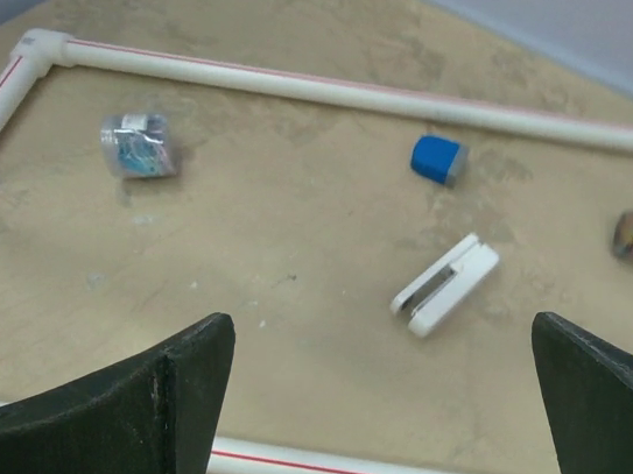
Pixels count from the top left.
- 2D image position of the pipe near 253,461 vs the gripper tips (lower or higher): lower
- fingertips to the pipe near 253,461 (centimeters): 25.2
